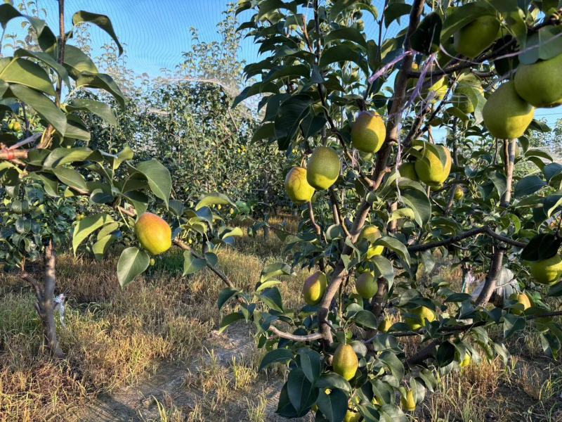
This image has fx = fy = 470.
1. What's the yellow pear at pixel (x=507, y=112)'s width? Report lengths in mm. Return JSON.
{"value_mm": 79}
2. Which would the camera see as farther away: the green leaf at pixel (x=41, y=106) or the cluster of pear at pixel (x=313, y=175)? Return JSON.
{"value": "cluster of pear"}
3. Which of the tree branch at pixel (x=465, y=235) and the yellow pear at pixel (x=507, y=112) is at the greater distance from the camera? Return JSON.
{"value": "tree branch"}
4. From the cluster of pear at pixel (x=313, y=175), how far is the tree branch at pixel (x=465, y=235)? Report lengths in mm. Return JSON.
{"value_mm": 376}
